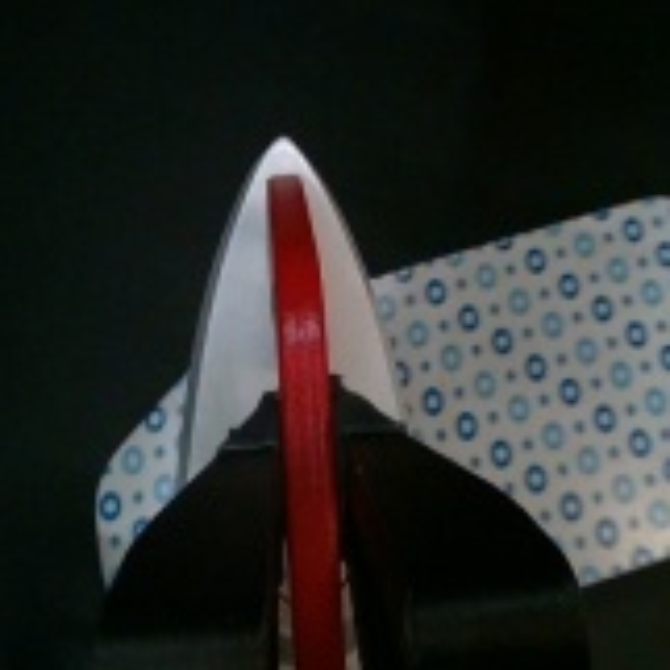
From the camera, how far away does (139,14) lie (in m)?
0.33

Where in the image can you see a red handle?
(301,468)

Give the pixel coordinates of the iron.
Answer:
[280,264]

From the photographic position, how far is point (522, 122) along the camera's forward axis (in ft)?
1.07

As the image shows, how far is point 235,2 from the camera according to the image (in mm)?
331

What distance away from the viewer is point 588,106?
1.078 ft
